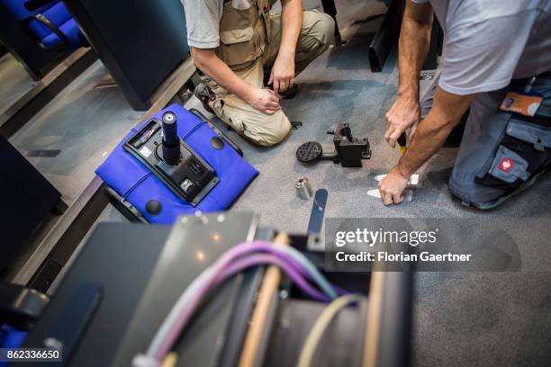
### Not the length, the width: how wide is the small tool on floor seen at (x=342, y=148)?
approximately 0.14 m

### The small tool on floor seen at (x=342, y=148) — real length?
approximately 0.24 m

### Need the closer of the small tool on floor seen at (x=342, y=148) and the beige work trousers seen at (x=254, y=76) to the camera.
the small tool on floor

